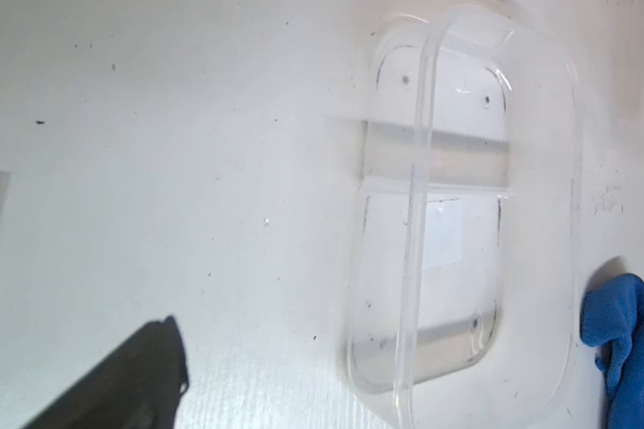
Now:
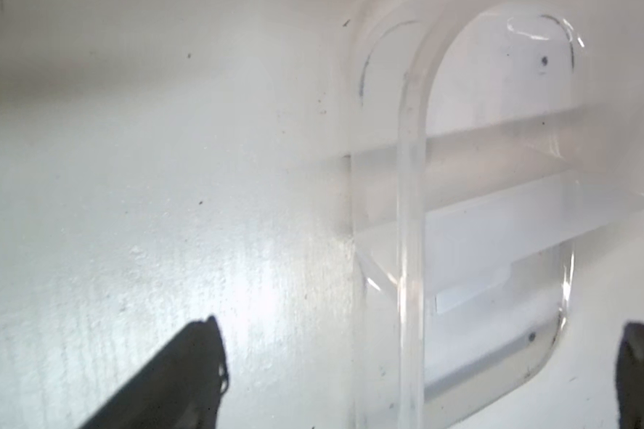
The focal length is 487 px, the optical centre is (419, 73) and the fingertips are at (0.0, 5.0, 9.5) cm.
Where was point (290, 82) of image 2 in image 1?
[338, 60]
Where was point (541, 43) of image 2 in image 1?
[486, 86]
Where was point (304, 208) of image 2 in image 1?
[334, 150]
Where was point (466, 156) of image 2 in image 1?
[440, 153]
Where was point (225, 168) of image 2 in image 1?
[294, 103]
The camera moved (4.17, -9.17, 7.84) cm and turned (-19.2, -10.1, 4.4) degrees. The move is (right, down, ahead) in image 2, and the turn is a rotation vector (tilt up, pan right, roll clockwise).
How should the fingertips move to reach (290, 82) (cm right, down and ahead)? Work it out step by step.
In image 1: (338, 60)
Lens distortion: small
Without the rotation = (338, 60) rotated by (19.2, 10.1, -4.4) degrees = (415, -107)
Disparity in y = -107 - 82 = -189 px
Pixels from centre = -107 - 73 = -180 px
Depth = (focal length × move down - pixels from centre × move ahead) / disparity = (487 × (-9.17) - (-180) × 7.84) / (-189) = (-4465.79 - (-1411.2)) / (-189) = -3054.59 / (-189) = 16.2 cm
Right of the camera = (x - centre x) × depth / focal length = (290 - 419) × 16.2 / 487 = -4.3 cm
Down from the camera = (y - centre y) × depth / focal length = (82 - 73) × 16.2 / 487 = 0.3 cm
Offset = (right, down, depth) - fingertips = (-4.3, 0.3, 16.2) - (0.0, 5.0, 9.5) = (-4.3, -4.7, 6.7) cm
If I closed now, would that point be between the fingertips? no
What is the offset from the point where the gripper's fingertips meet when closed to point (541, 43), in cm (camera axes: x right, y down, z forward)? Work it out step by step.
In image 1: (486, 86)
Lens distortion: small
Without the rotation = (486, 86) rotated by (19.2, 10.1, -4.4) degrees = (578, -95)
Disparity in y = -95 - 43 = -138 px
Pixels from centre = -95 - 73 = -168 px
Depth = (focal length × move down - pixels from centre × move ahead) / disparity = (487 × (-9.17) - (-168) × 7.84) / (-138) = (-4465.79 - (-1317.12)) / (-138) = -3148.67 / (-138) = 22.8 cm
Right of the camera = (x - centre x) × depth / focal length = (541 - 419) × 22.8 / 487 = 5.7 cm
Down from the camera = (y - centre y) × depth / focal length = (43 - 73) × 22.8 / 487 = -1.4 cm
Offset = (right, down, depth) - fingertips = (5.7, -1.4, 22.8) - (0.0, 5.0, 9.5) = (5.7, -6.4, 13.3) cm
If I closed now, would that point be between the fingertips? no
